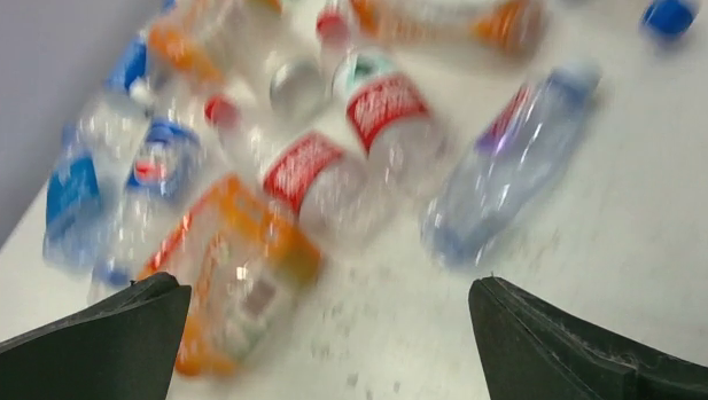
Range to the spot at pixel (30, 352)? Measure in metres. 0.081 m.
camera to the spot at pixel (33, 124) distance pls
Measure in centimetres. 63.9 cm.
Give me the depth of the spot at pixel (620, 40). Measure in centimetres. 41.6 cm.
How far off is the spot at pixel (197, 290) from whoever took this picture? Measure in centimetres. 39.3 cm.
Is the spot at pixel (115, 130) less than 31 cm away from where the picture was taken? No.
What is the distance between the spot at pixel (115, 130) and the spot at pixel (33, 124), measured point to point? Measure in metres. 0.150 m.
